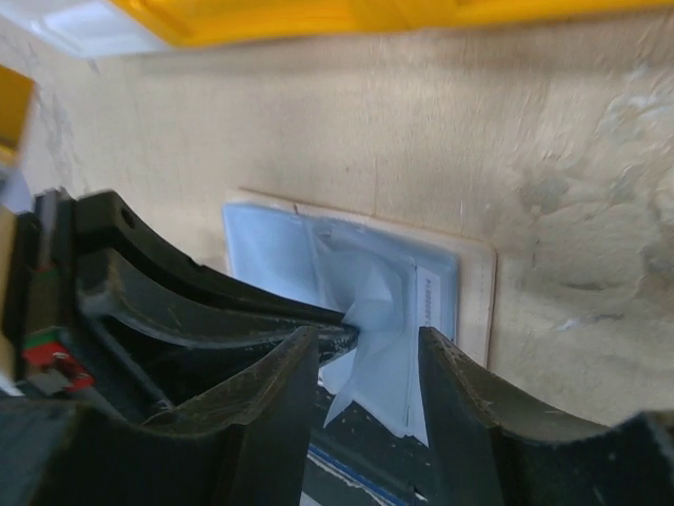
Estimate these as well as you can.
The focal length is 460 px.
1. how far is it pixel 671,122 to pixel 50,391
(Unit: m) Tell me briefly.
My estimate is 0.170 metres.
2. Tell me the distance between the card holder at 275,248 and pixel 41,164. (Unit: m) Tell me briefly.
Somewhere around 0.416 metres.
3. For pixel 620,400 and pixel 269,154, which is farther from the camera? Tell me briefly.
Pixel 269,154 is further.
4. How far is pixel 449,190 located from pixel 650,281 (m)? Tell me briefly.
Roughly 0.069 metres in a straight line.
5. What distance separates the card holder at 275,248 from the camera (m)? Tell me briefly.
About 0.241 metres.
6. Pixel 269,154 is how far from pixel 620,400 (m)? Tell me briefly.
About 0.181 metres, straight-line.
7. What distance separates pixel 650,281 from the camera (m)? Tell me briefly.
Somewhere near 0.123 metres.
